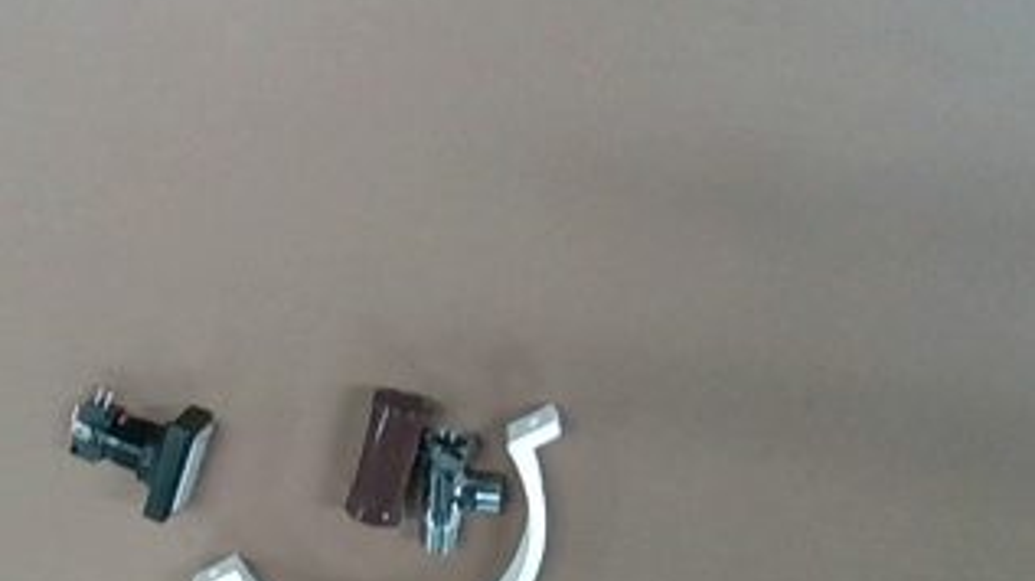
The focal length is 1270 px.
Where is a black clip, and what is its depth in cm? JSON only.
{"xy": [151, 442], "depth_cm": 61.7}
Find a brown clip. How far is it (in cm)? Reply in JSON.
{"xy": [390, 458], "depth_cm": 60.2}
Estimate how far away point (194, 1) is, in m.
0.579
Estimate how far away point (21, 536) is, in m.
0.644
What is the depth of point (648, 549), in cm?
63.2
